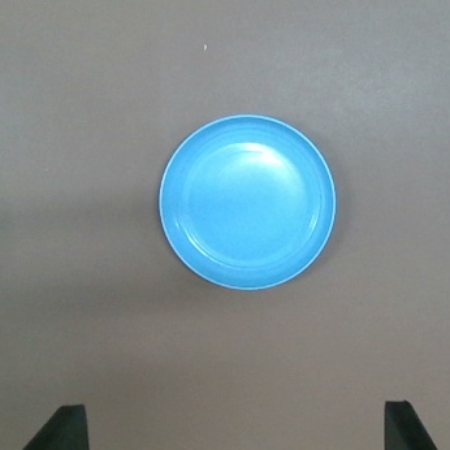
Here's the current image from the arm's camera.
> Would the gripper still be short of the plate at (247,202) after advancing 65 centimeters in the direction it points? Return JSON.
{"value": false}
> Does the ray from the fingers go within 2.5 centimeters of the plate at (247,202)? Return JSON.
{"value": false}
